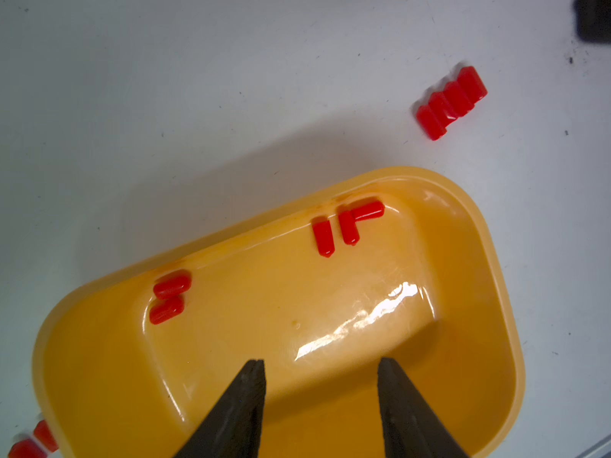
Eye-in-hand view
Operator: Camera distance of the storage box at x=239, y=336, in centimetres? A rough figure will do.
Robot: 20 centimetres.
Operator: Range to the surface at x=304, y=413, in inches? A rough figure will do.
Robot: 8 inches.
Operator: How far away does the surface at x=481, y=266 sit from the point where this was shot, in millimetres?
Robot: 136 millimetres.
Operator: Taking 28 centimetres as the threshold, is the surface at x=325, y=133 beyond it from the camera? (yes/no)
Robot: No.
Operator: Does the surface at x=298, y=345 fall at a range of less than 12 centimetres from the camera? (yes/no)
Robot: No.
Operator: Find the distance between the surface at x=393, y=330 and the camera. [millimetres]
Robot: 195 millimetres.
